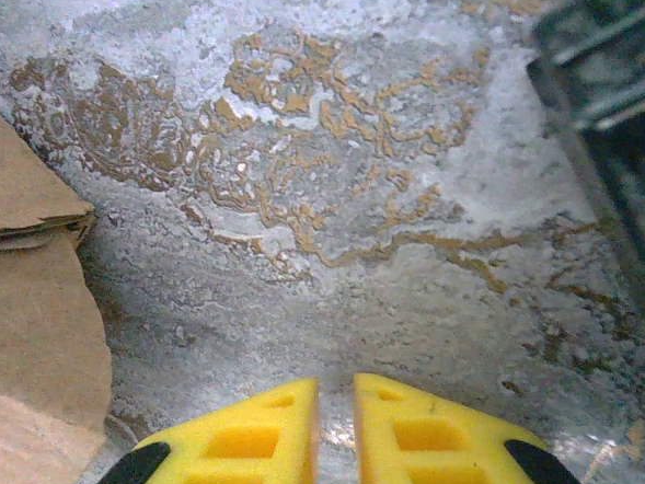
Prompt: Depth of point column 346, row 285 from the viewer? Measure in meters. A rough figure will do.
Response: Approximately 0.09m

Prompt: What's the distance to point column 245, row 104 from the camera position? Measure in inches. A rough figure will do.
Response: Approximately 3in

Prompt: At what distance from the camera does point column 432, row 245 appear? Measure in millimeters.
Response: Approximately 79mm

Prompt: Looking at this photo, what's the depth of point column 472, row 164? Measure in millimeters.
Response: Approximately 72mm

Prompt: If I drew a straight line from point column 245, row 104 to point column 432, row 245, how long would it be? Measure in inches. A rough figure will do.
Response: Approximately 2in

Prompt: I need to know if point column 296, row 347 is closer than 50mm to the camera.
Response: Nope

